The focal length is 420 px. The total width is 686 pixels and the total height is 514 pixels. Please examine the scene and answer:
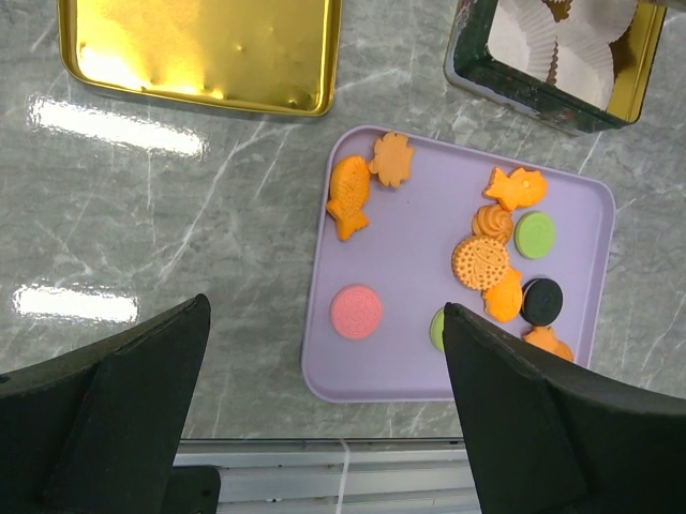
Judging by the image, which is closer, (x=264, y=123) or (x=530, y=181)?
(x=264, y=123)

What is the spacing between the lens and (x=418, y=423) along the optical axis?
1.252 feet

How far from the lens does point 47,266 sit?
0.886ft

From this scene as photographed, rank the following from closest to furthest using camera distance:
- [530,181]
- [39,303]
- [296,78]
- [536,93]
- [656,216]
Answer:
[39,303]
[296,78]
[536,93]
[530,181]
[656,216]

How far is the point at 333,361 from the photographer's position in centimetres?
34.3

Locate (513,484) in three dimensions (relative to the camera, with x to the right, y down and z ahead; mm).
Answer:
(36, 48, 88)

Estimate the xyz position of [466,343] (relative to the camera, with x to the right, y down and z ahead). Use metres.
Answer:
(0.036, 0.024, 0.120)

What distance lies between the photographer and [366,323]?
342 millimetres

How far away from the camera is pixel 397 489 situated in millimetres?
380

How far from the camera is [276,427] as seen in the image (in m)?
0.336

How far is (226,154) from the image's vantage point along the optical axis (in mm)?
300

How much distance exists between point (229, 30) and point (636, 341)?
516mm

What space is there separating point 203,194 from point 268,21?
0.432 feet

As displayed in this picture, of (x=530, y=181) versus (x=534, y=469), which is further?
(x=530, y=181)

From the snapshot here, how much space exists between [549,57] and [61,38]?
36.6 cm

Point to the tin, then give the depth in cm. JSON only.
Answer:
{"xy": [536, 102], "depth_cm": 35.4}

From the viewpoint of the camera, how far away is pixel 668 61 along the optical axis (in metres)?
0.441

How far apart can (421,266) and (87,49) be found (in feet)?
0.936
